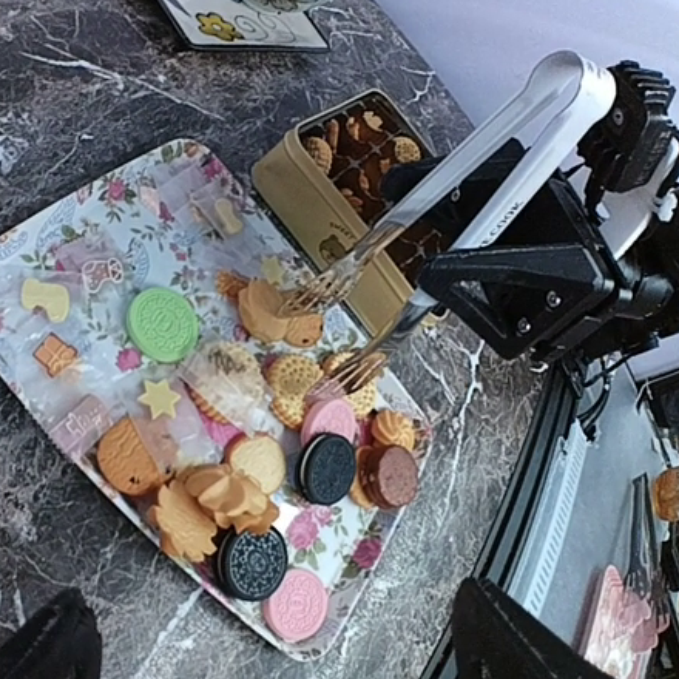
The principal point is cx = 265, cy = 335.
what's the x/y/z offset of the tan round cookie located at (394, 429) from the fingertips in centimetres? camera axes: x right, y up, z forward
[8.9, -1.3, 27.5]
